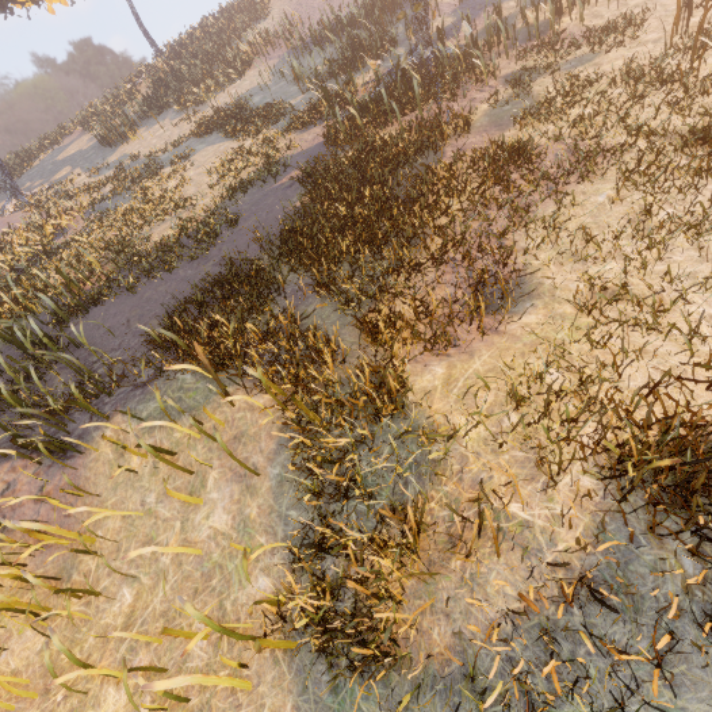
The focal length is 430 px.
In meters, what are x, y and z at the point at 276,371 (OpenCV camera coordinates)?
(-1.20, 0.24, 6.72)

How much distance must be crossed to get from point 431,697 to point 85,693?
4.22m

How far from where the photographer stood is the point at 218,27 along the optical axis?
106 ft

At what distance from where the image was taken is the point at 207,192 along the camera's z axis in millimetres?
14765

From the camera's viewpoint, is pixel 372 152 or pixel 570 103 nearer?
pixel 570 103

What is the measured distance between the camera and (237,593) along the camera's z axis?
5294 millimetres

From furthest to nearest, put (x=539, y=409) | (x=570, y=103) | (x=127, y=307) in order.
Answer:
(x=127, y=307)
(x=570, y=103)
(x=539, y=409)

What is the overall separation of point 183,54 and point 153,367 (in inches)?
1302

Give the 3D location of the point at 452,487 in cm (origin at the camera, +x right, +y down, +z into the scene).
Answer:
(103, 139, 453)

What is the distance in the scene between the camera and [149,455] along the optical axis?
22.9ft

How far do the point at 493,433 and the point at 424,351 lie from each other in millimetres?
1749

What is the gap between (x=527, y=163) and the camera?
8.23m

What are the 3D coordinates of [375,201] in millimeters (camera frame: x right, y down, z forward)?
(433, -3302, 9187)

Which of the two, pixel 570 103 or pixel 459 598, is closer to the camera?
pixel 459 598

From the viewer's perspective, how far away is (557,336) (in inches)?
215

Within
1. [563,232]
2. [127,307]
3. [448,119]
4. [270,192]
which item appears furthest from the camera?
[270,192]

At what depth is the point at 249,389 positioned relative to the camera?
6924mm

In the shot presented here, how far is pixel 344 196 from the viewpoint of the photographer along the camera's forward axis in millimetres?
9472

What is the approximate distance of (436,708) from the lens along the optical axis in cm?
366

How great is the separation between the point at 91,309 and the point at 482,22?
16.0 meters

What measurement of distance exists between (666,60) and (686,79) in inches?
37.7

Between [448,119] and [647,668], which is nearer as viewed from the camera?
[647,668]

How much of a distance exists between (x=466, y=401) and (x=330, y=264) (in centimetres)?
425
